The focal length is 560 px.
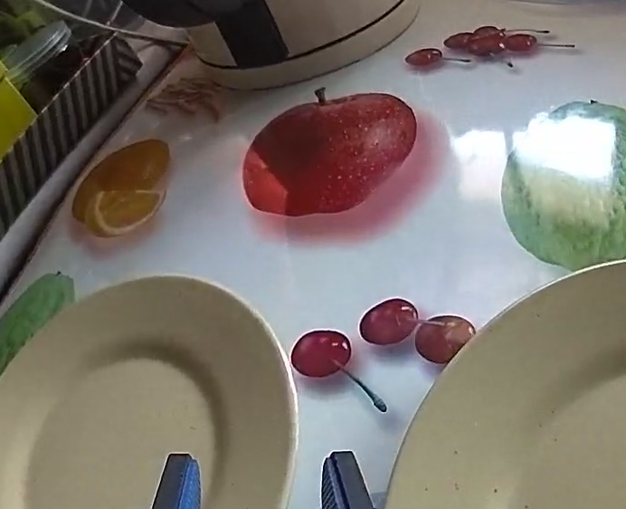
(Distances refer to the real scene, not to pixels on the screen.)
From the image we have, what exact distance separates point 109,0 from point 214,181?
29.8cm

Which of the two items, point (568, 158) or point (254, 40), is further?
point (254, 40)

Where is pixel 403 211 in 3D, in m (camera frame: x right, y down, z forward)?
(0.035, -0.017, 0.214)

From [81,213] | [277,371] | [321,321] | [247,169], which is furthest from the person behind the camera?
[81,213]

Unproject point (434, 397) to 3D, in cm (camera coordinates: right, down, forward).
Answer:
(3.3, 3.8, 14.4)

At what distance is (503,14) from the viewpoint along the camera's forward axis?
0.932 ft

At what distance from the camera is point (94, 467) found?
17.8cm

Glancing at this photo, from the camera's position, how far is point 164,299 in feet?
0.669

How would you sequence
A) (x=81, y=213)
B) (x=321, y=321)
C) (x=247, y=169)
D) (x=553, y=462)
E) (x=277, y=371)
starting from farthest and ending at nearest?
(x=81, y=213), (x=247, y=169), (x=321, y=321), (x=277, y=371), (x=553, y=462)

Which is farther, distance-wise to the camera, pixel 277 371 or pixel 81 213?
pixel 81 213

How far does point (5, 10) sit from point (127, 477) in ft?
1.417

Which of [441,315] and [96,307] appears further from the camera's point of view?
[96,307]

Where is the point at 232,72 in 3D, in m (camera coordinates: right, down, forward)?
(-0.045, -0.106, 0.309)

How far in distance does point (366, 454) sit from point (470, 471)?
3.7 centimetres

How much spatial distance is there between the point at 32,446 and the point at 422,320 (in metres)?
0.158

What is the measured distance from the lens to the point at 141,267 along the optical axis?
0.246 m

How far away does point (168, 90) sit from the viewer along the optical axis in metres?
0.353

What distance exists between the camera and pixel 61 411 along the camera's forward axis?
0.648 feet

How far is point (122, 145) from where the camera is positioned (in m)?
0.328

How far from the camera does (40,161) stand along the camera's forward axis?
343 mm

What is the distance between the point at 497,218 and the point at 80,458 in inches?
6.97

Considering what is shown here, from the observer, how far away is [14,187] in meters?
0.328

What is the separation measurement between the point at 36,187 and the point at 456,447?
1.060 ft
